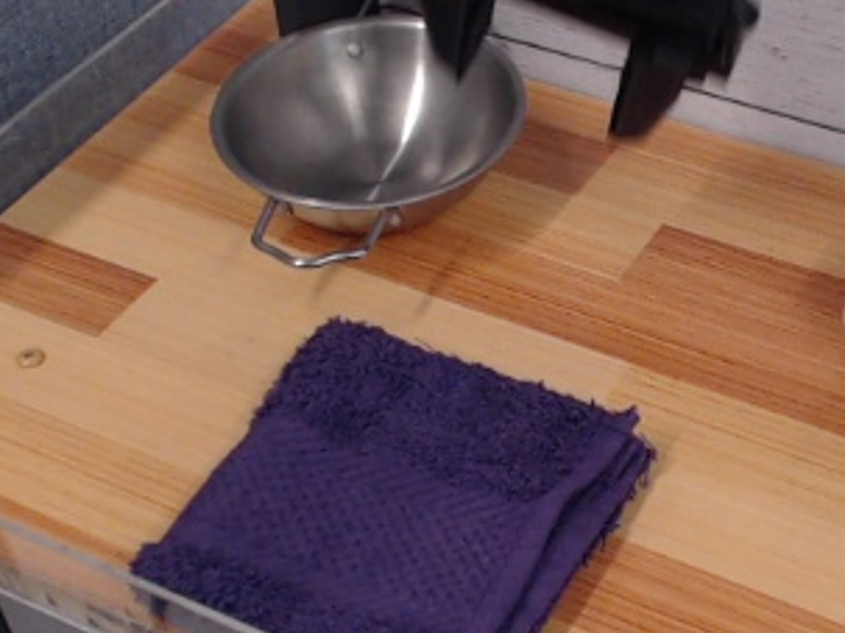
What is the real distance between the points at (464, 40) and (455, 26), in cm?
1.1
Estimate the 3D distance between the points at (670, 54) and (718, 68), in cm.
1.6
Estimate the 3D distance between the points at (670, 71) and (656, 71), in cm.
0.4
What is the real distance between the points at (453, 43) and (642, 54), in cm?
6.1
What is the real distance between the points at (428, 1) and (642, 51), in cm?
6.3
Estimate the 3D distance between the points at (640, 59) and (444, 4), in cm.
5.8
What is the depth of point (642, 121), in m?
0.494
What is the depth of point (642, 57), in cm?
46.7
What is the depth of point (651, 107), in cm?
48.6
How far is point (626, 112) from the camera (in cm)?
49.4
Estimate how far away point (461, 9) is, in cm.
47.4
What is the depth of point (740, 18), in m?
0.455
